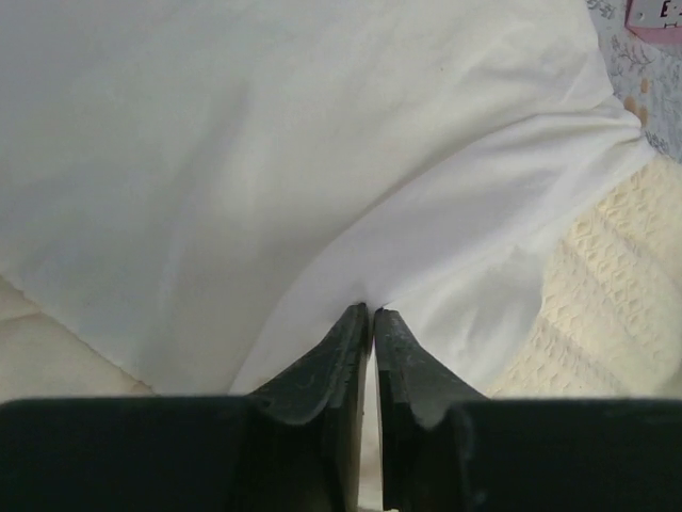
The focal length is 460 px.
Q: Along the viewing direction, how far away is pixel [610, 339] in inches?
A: It's about 12.9 in away.
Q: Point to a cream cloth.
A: [242, 161]
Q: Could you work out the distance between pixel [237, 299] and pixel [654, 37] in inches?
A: 23.4 in or so.
